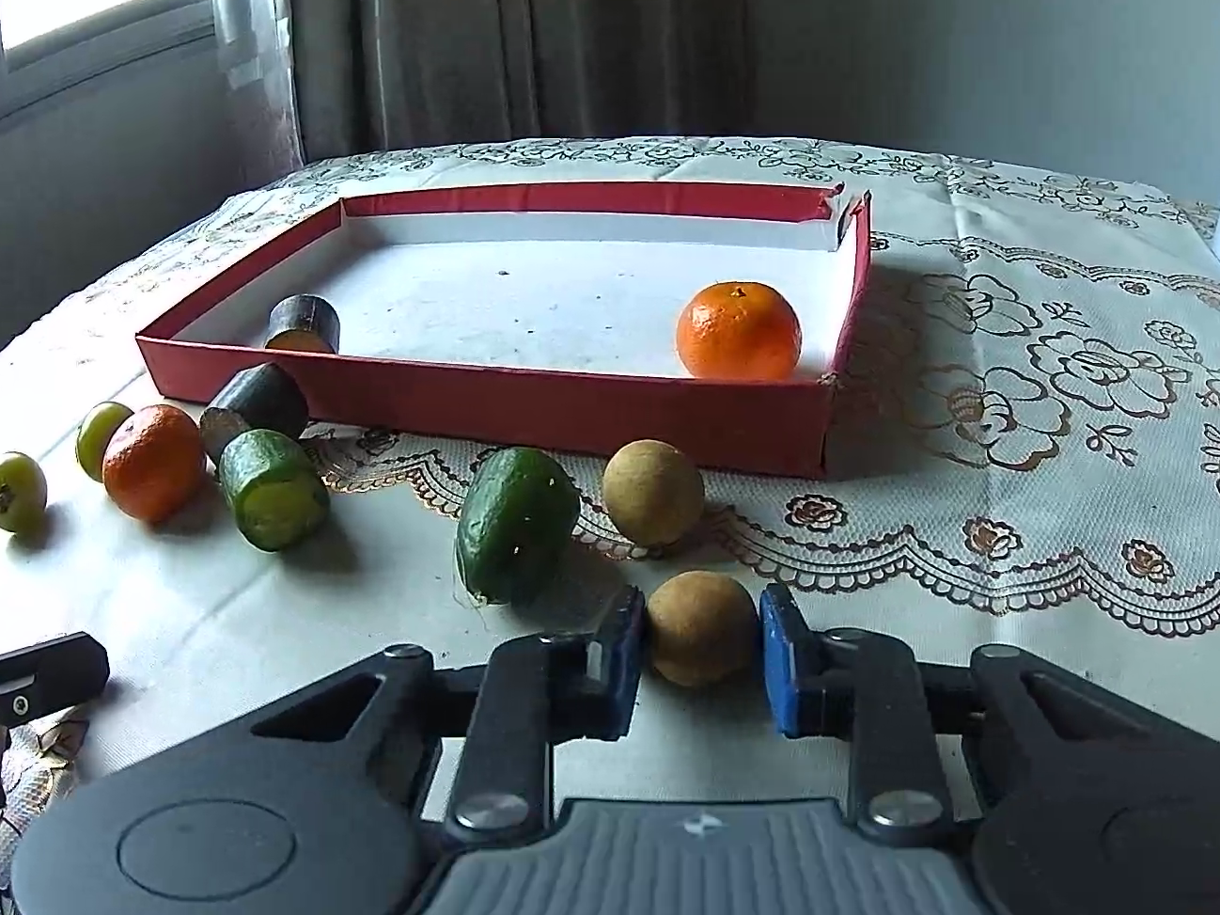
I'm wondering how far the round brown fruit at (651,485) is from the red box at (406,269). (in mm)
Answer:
It's about 265 millimetres.
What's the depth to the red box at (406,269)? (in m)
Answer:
Somewhere near 0.370 metres.
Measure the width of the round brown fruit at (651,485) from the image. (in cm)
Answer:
About 2.9 centimetres across.
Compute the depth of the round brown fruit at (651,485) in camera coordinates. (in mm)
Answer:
184 millimetres, roughly.
